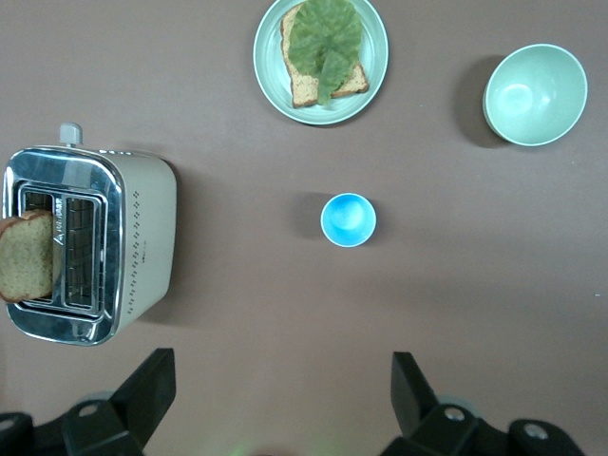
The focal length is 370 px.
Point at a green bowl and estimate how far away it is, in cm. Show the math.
Position in the image: (535, 97)
Opposite edges: (493, 73), (579, 116)
Size in pixels = sqrt((579 - 493)^2 + (116 - 73)^2) = 96 px
True size: about 13.2 cm
Depth = focal length * true size / size in pixels = 370 * 13.2 / 96 = 50.9 cm
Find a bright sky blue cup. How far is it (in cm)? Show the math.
Position in the image: (347, 216)
Opposite edges: (348, 193), (348, 246)
Size in pixels = 246 - 193 = 53 px
True size: about 8.5 cm
Depth = focal length * true size / size in pixels = 370 * 8.5 / 53 = 59.3 cm
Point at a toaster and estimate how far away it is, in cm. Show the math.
Position in the image: (110, 199)
Opposite edges: (82, 345), (92, 150)
Size in pixels = sqrt((92 - 82)^2 + (345 - 150)^2) = 195 px
True size: about 24.8 cm
Depth = focal length * true size / size in pixels = 370 * 24.8 / 195 = 47.1 cm
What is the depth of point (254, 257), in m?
0.624
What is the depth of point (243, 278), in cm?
63.1
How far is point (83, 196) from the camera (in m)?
0.435
